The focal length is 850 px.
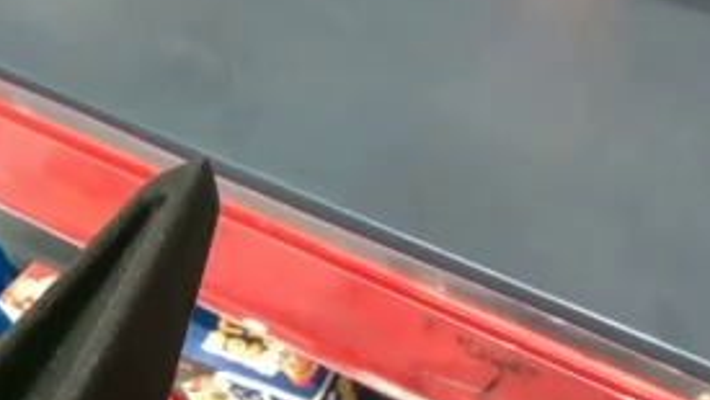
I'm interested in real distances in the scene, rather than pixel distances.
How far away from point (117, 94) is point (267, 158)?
0.203ft

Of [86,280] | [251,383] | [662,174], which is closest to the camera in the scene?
[86,280]

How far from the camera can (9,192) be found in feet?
1.053

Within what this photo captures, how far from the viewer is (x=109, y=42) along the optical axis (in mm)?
311

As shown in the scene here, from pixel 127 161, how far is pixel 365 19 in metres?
0.095

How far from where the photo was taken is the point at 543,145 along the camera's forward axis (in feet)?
0.840

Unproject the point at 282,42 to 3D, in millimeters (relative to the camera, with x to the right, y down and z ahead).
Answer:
(-23, -55, 301)

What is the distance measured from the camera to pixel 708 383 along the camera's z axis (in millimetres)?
200

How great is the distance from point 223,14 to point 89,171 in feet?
0.243

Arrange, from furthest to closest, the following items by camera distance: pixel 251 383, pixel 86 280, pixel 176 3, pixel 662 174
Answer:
pixel 251 383 > pixel 176 3 > pixel 662 174 > pixel 86 280

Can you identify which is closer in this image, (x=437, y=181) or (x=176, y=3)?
(x=437, y=181)

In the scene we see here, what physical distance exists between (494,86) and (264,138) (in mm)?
76

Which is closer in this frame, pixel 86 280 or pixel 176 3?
pixel 86 280

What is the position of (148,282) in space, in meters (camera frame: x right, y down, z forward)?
(-0.023, 0.009, 0.101)

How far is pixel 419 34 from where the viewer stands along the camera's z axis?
29.5cm

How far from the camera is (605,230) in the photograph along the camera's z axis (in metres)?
0.233

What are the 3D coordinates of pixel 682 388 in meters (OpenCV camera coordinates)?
(0.082, 0.047, 0.201)

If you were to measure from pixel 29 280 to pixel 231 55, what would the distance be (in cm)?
42.5

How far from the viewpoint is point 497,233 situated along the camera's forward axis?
0.779 feet

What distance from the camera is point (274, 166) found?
264 millimetres

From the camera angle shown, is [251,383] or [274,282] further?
[251,383]

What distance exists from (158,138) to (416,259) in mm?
96

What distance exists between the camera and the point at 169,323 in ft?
0.353
